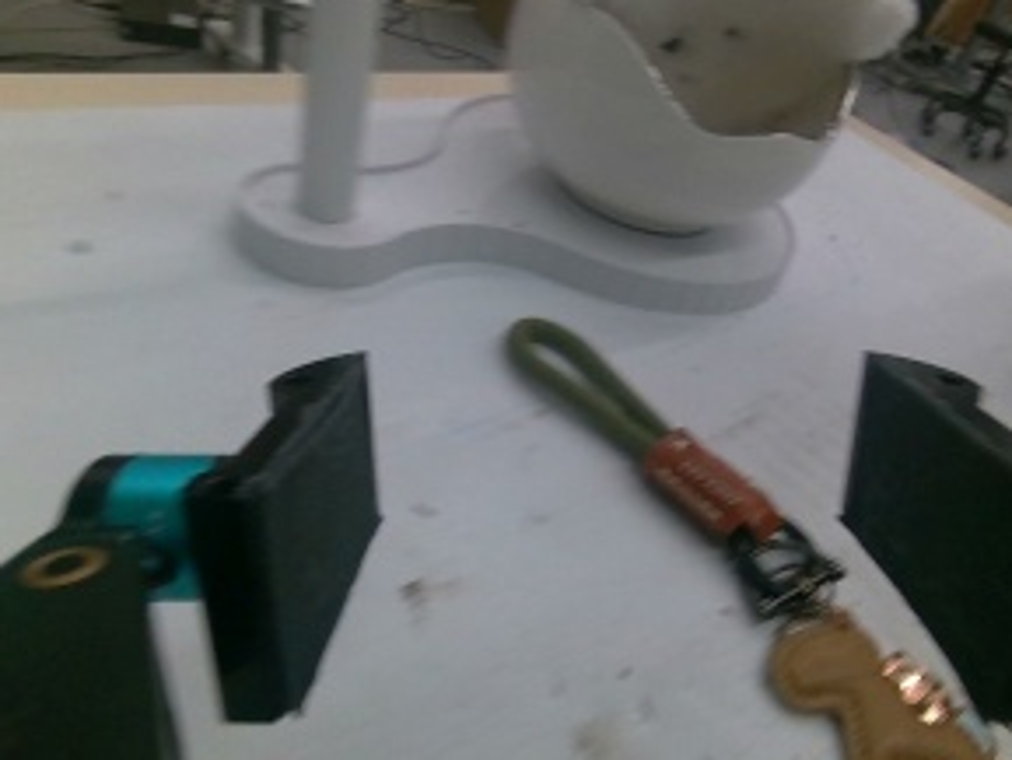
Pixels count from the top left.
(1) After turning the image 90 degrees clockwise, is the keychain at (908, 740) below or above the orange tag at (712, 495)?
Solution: Below.
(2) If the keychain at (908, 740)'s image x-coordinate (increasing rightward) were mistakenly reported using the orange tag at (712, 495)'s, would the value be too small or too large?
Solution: Too small.
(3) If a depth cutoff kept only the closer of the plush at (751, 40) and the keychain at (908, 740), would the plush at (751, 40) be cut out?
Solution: Yes.
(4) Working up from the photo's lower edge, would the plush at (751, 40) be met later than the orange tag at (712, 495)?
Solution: Yes.
